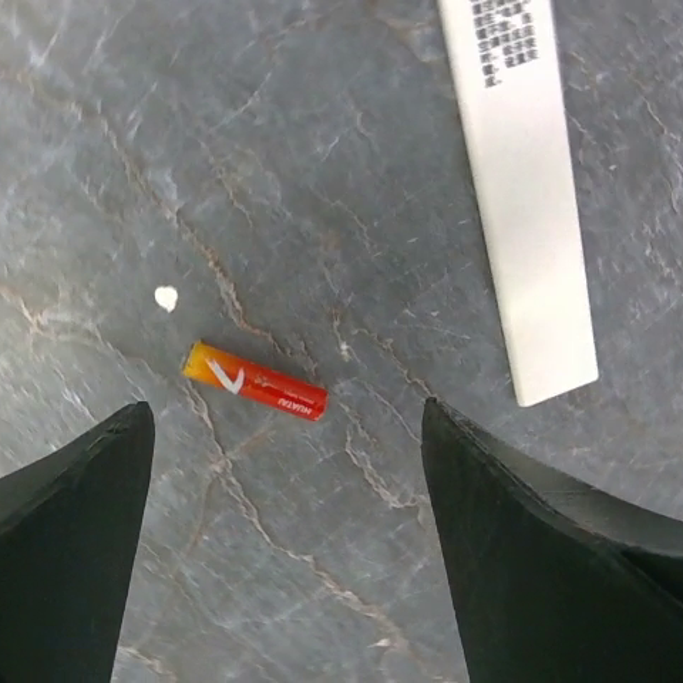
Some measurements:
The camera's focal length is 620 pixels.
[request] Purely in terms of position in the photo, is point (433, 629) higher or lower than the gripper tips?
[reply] Lower
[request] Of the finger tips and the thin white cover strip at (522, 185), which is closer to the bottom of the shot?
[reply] The finger tips
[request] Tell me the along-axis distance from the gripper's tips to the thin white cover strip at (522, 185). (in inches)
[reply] 2.5 in
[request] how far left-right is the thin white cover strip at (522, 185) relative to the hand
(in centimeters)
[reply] Right 6.7 cm
